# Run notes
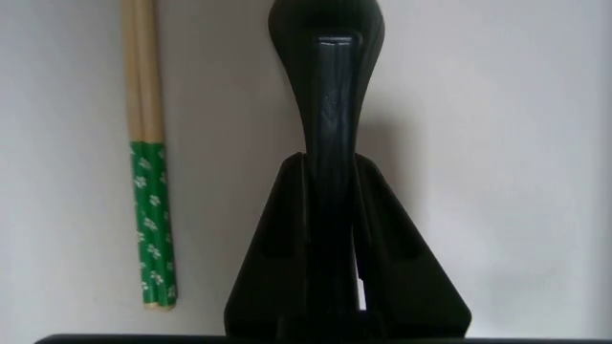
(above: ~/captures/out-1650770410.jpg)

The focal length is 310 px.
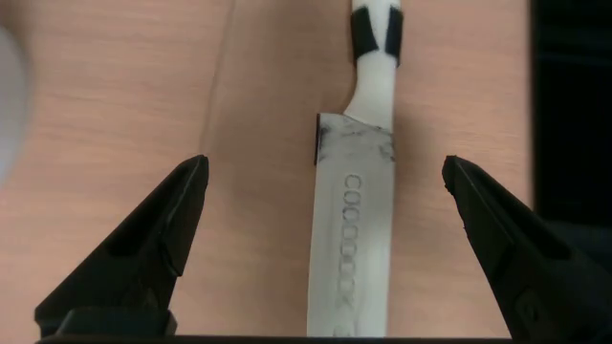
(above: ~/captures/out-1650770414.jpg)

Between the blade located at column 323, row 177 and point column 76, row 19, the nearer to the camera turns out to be the blade located at column 323, row 177.
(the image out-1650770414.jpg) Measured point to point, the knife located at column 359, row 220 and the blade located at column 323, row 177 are 3.2 centimeters apart.
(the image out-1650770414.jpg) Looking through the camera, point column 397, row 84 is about 21.0 centimeters away.
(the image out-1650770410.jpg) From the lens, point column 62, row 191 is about 14.2 centimeters away.
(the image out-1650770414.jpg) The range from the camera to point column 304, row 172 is 19.7 centimeters.
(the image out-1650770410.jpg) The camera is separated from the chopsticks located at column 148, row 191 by 13.7 centimeters.
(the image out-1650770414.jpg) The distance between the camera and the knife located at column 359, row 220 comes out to 17.9 centimeters.
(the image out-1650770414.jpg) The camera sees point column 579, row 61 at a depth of 21.2 centimeters.
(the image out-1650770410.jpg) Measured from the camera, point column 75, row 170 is 14.2 centimeters away.
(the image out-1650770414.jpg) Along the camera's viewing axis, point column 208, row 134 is 20.4 centimeters out.
